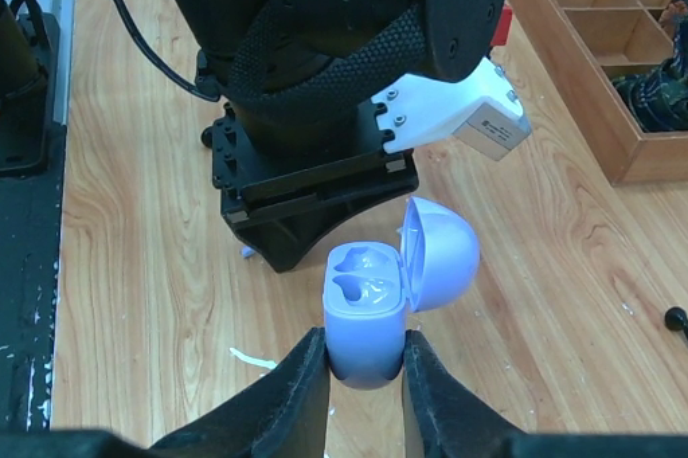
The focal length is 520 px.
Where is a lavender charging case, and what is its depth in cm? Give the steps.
Position in the image: (376, 284)
Edges: (329, 355), (448, 210)
Span in pixels = sqrt((448 - 329)**2 + (355 - 210)**2) = 188 px
Real span ~ 4.6 cm
Depth = focal length * real span / span in pixels = 520 * 4.6 / 188 = 12.7 cm
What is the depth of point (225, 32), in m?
0.188
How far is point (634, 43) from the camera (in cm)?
49.6
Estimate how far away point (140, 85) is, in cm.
43.6
